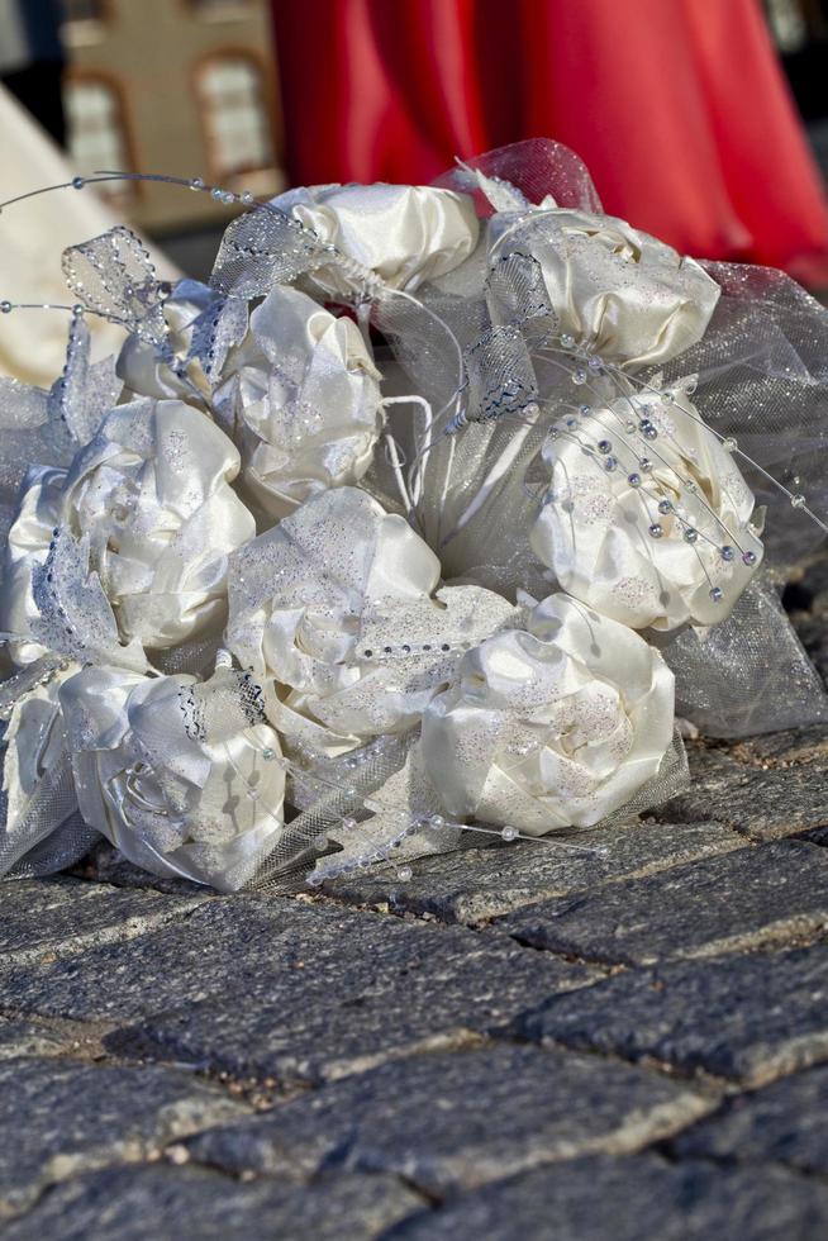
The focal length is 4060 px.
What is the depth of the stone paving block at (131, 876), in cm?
124.3
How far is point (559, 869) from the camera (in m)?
1.174
